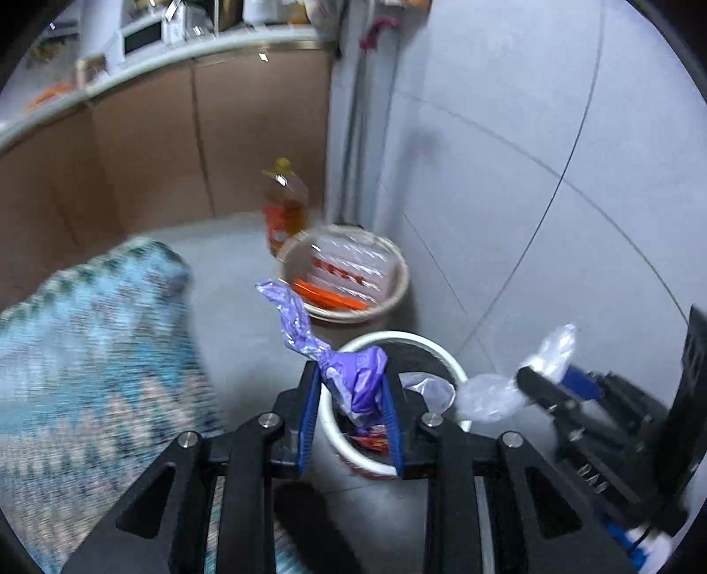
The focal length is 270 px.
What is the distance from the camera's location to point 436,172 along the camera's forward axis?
490mm

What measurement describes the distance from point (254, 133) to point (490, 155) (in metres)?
0.758

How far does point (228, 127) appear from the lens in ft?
2.327

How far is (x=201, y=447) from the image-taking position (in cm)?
6.1

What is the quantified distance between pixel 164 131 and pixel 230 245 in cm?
53.3

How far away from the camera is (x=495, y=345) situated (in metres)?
0.389

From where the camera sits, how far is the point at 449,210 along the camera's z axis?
47.6 centimetres

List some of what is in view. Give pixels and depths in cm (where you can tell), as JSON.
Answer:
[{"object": "tiled wall", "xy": [530, 176], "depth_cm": 26.8}, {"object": "crumpled purple plastic bag", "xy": [355, 379], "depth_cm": 11.0}, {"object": "beige basket", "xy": [393, 264], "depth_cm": 58.4}, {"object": "round white bin", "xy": [439, 352], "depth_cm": 45.4}, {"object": "oil bottle", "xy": [285, 207], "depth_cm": 82.3}, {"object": "zigzag cloth", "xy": [89, 353]}]

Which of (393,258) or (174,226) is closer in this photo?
(393,258)

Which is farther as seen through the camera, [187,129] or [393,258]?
[187,129]

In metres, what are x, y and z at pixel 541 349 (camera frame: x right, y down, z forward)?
(0.141, 0.038, 0.161)

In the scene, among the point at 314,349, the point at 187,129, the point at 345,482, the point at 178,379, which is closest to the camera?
the point at 314,349

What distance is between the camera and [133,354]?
17.8 cm

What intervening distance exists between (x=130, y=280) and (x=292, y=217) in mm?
671

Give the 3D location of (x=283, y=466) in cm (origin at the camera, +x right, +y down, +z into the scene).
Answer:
(-1.8, 4.6, 6.2)

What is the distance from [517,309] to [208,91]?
0.997 meters

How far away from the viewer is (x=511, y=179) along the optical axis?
0.998ft

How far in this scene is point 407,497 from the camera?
1.593 ft
